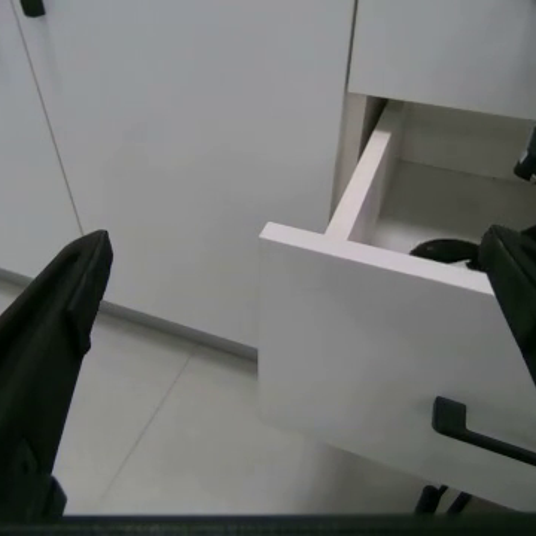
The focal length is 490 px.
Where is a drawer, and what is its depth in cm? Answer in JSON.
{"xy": [387, 335], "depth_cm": 31.4}
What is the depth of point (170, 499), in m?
0.687
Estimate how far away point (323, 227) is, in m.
0.572
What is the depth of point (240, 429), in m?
0.754
